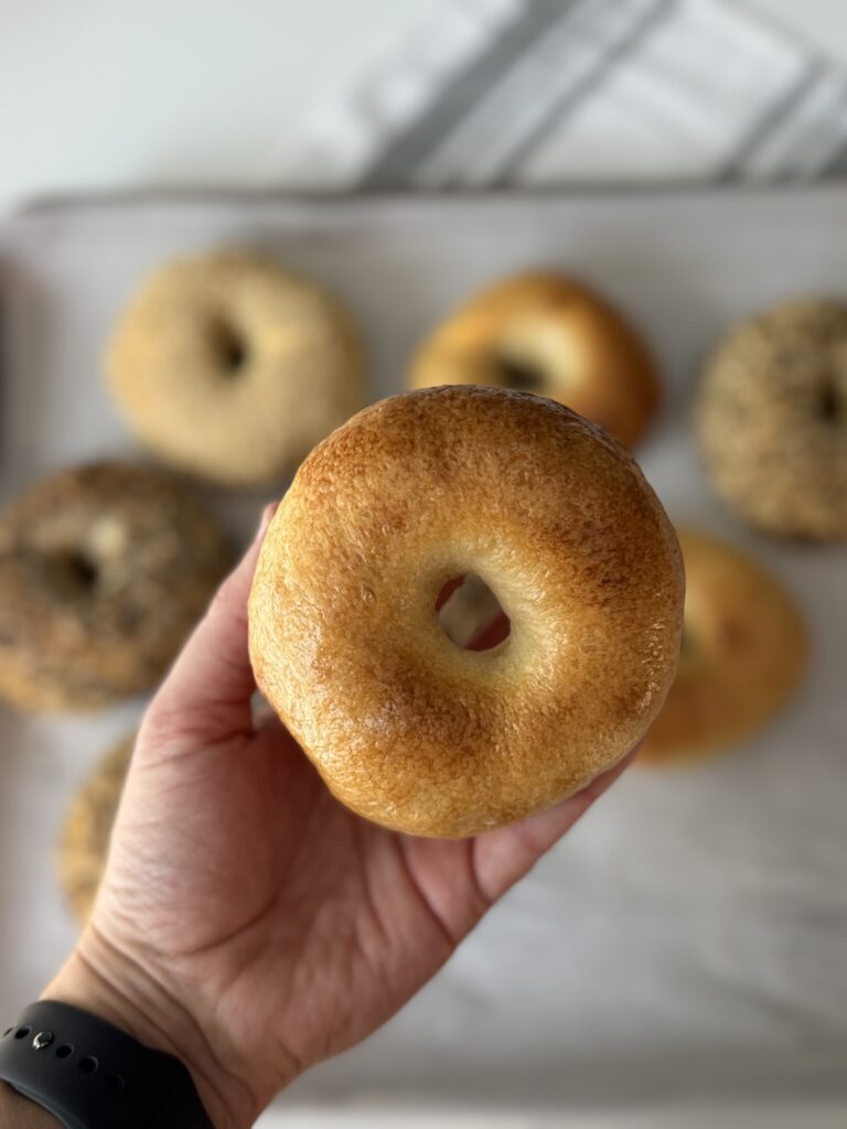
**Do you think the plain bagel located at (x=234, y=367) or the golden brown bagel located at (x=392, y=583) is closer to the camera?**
The golden brown bagel is the nearer one.

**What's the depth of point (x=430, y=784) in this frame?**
Estimated at 382 mm.

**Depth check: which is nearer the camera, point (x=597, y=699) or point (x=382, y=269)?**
Point (x=597, y=699) sits closer.

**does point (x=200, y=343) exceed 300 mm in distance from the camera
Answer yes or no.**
yes

